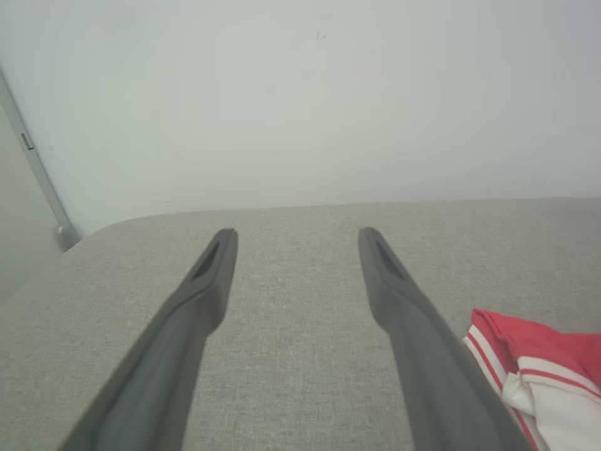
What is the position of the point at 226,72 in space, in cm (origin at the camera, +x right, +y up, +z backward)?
(-14.5, 30.1, -59.3)

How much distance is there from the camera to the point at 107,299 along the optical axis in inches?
12.98

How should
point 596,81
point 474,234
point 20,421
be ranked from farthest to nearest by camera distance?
point 596,81, point 474,234, point 20,421

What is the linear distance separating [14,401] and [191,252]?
0.209 metres

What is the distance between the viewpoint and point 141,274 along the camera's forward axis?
0.362 meters

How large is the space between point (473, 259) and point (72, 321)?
1.377 ft

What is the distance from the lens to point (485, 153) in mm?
628

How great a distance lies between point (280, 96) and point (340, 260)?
0.405 metres

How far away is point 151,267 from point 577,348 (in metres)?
0.417

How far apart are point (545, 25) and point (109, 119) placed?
0.877m

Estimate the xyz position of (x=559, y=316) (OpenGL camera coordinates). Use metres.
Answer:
(0.223, -0.079, -0.252)

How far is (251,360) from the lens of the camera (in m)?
0.247

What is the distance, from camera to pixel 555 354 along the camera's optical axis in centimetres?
20.0

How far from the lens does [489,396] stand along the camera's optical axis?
54mm

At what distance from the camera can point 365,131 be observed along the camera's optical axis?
626 mm

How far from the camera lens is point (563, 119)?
1.909 feet

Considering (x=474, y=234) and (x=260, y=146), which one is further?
(x=260, y=146)

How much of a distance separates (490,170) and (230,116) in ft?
1.873

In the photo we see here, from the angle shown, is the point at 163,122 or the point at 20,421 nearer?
the point at 20,421

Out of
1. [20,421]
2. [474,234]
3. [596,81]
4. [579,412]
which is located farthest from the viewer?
[596,81]

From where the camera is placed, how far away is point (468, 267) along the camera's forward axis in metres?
0.317

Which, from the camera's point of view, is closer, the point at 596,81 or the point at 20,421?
the point at 20,421

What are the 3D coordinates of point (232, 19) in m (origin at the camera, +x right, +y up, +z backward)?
(-0.124, 0.378, -0.546)
